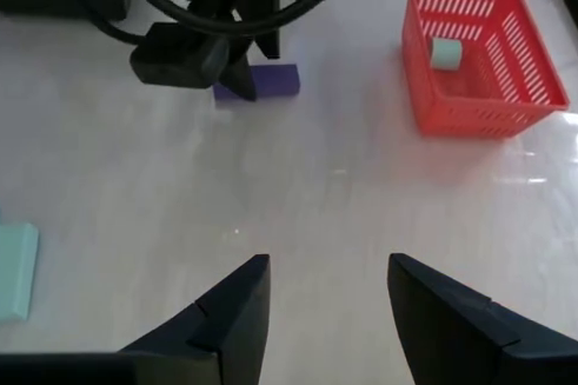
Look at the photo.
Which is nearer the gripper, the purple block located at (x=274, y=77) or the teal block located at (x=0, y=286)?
The teal block
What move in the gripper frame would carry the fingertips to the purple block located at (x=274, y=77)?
Left: 3.5 cm, up: 4.6 cm and forward: 25.6 cm
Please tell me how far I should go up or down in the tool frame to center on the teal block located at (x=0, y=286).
Down: 6.8 cm
